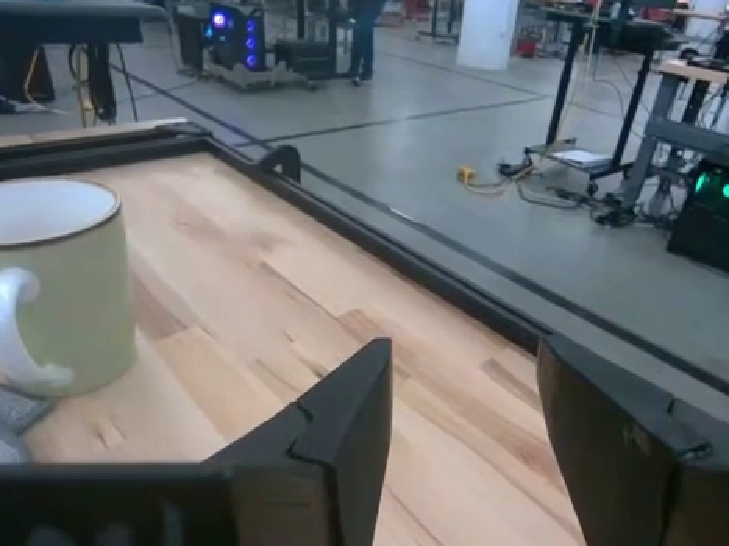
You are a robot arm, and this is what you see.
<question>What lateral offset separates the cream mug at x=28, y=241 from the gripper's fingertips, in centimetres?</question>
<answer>Left by 21 centimetres</answer>
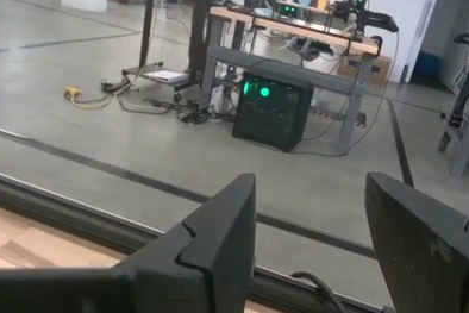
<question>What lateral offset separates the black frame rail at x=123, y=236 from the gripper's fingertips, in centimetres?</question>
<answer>Left by 15 centimetres</answer>
